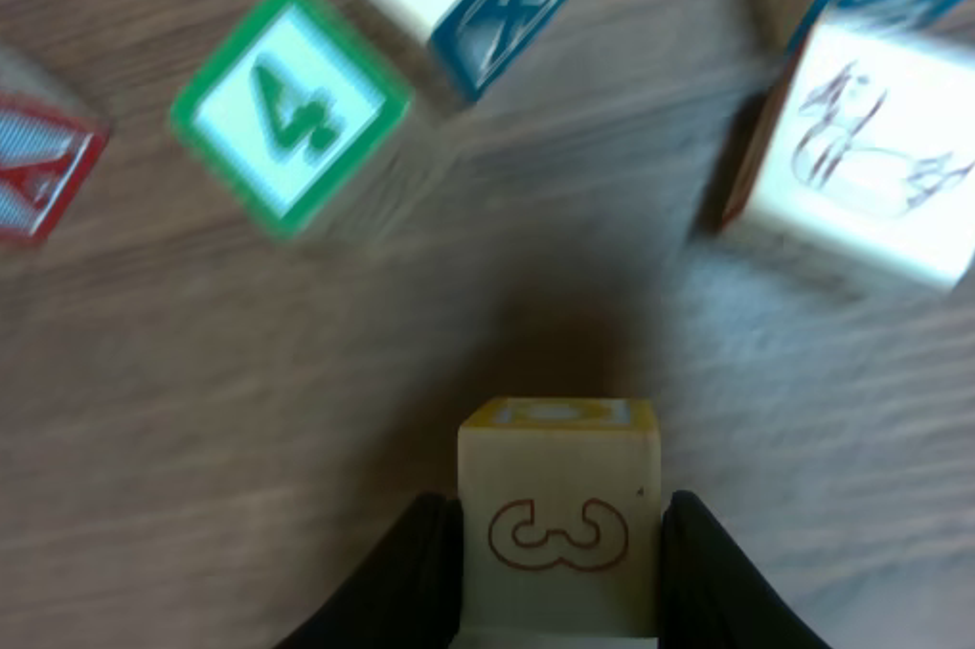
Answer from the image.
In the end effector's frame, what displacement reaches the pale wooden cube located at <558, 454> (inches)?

right 0.1 in, then up 0.7 in, then back 0.1 in

